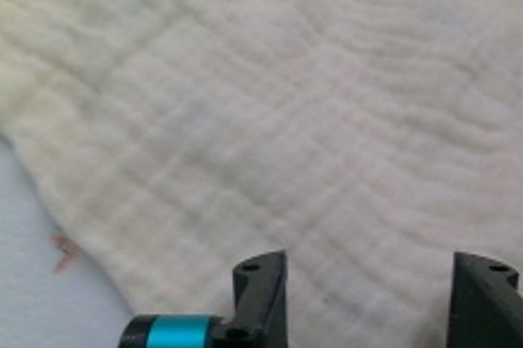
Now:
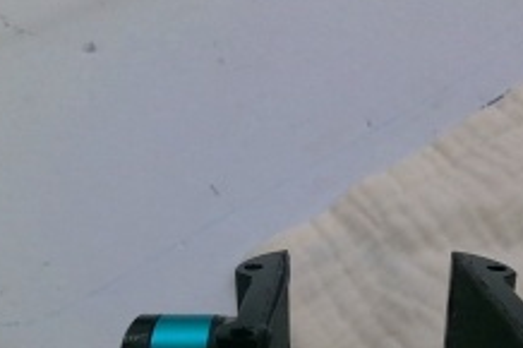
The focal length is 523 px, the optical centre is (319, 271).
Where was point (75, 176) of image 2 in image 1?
out of view
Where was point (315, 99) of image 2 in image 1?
out of view
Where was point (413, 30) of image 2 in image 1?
out of view
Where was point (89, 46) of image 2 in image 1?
out of view
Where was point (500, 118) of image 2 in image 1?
out of view
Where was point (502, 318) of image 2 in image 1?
on the gripper
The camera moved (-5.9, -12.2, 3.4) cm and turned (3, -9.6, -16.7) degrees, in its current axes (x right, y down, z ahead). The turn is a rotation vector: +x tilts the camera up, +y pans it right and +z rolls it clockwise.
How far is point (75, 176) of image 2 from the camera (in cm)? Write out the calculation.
Match in image 1: out of view, so can't triangulate
Depth by eye ≈ 18.7 cm
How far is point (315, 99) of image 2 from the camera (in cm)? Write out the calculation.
Match in image 1: out of view, so can't triangulate
Depth by eye ≈ 20.9 cm
